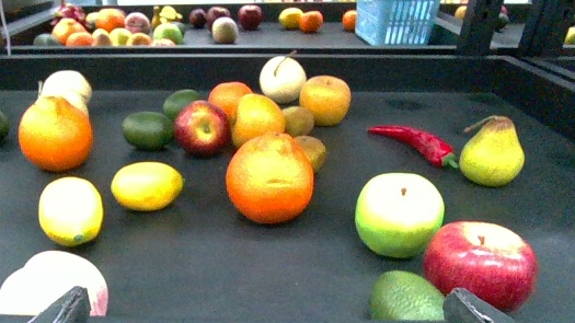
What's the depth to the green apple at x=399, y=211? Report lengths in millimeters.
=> Roughly 408 millimeters from the viewpoint.
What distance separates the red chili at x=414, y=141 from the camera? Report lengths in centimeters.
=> Looks like 66.5 centimeters.
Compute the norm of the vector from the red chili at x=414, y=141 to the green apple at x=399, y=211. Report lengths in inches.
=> They're about 12.0 inches apart.
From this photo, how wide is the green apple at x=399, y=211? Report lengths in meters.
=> I'd put it at 0.083 meters.
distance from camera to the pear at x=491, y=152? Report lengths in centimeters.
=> Approximately 55.0 centimeters.
